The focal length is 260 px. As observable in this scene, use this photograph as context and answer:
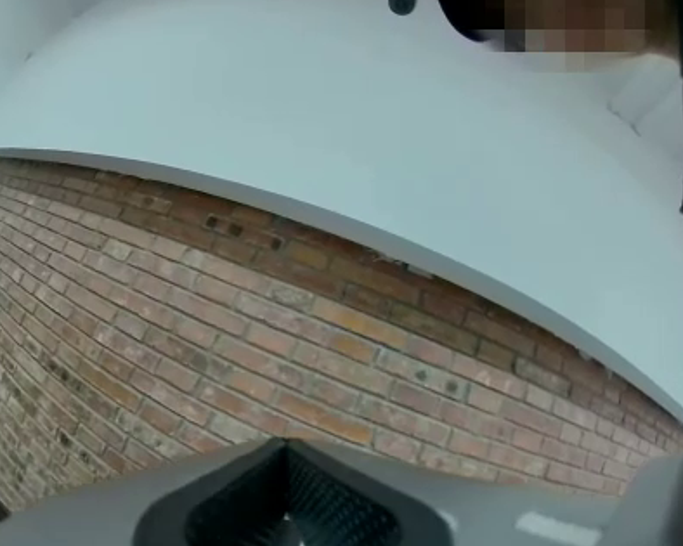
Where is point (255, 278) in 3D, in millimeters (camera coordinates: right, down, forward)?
(-206, 9, 614)

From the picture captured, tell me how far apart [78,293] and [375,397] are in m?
0.876

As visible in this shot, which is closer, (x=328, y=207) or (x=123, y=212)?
(x=328, y=207)

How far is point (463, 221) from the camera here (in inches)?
22.19

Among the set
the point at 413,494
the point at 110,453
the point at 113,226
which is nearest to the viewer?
the point at 413,494

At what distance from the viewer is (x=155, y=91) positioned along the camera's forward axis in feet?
2.106

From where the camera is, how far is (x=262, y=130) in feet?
1.948

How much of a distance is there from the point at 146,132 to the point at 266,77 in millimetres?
371

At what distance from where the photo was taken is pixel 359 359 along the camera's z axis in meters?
0.578

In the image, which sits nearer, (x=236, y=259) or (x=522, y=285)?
(x=522, y=285)

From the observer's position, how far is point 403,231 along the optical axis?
0.537 m

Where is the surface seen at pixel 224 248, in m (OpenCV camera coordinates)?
(-0.295, -0.069, 0.631)

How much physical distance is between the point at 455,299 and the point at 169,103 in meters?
0.962

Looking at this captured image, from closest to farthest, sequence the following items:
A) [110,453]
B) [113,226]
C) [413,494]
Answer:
[413,494], [110,453], [113,226]

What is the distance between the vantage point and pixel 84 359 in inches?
18.74

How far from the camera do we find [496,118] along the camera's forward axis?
2.314 feet

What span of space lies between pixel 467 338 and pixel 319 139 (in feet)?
1.929

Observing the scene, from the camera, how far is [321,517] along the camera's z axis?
6.8 centimetres

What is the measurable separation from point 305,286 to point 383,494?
573mm

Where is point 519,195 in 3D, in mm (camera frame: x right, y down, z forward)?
(440, -200, 614)

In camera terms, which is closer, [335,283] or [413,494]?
[413,494]

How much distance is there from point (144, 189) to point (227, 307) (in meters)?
0.493

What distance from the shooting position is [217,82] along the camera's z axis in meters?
0.656
